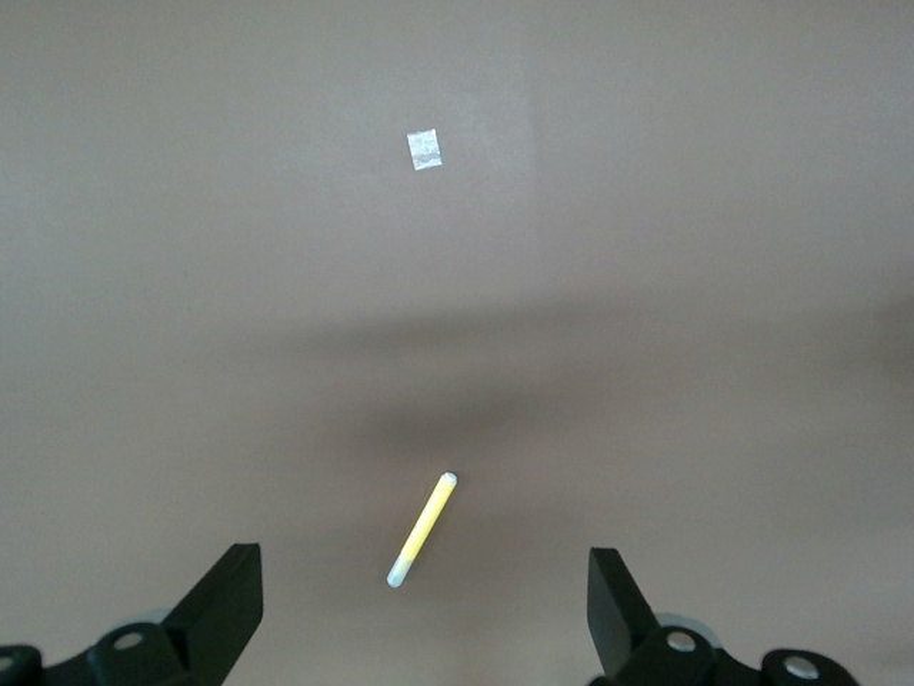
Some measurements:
the small pale scrap at column 423, row 142 offset left or right: left 0.022 m
